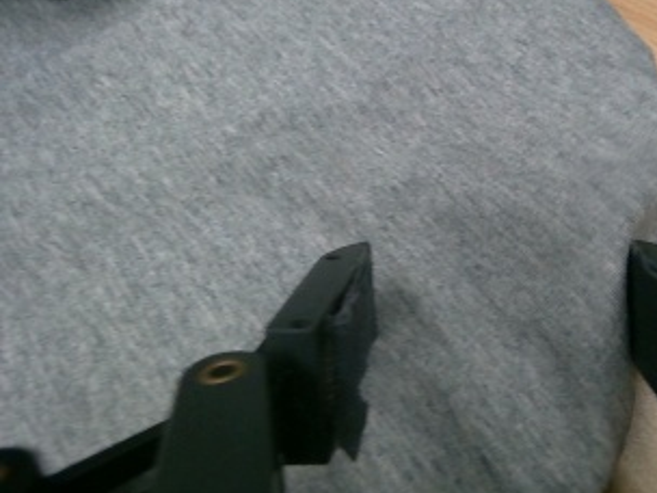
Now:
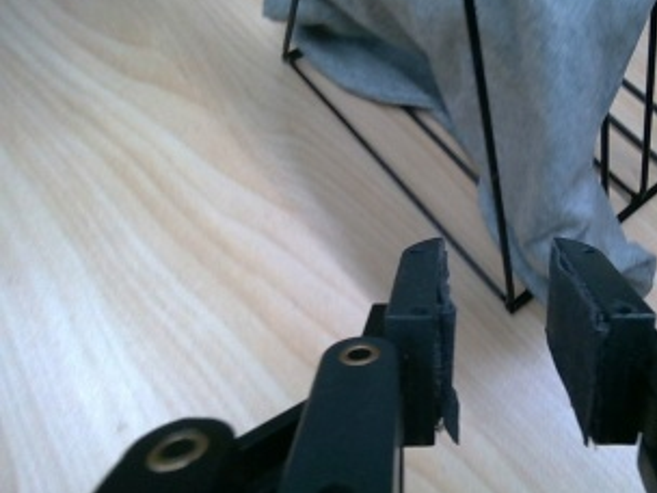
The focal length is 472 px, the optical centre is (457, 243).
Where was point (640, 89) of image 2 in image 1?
out of view
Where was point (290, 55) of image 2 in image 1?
out of view
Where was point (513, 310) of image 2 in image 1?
out of view
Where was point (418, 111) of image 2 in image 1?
out of view
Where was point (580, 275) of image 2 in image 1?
on the gripper
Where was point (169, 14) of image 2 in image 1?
out of view
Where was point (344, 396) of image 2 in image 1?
on the gripper
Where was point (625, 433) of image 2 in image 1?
on the gripper
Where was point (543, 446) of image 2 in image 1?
out of view
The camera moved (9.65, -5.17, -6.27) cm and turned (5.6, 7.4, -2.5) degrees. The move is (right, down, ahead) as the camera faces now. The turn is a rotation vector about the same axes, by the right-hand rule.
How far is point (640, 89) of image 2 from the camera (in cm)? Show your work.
In image 1: out of view, so can't triangulate
Depth ≈ 29.2 cm
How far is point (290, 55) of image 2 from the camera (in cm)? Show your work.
In image 1: out of view, so can't triangulate
Depth ≈ 26.9 cm
